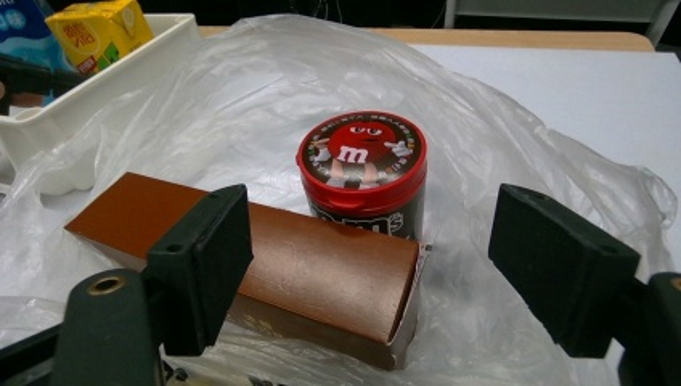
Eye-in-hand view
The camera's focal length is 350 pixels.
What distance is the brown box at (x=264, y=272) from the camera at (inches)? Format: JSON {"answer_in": 6.0}
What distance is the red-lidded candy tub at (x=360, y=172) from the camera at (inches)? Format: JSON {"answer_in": 6.2}
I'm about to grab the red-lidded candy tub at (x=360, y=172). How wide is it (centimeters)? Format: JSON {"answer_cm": 6.3}
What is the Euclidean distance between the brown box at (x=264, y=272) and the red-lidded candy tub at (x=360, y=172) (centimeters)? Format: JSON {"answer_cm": 6.1}
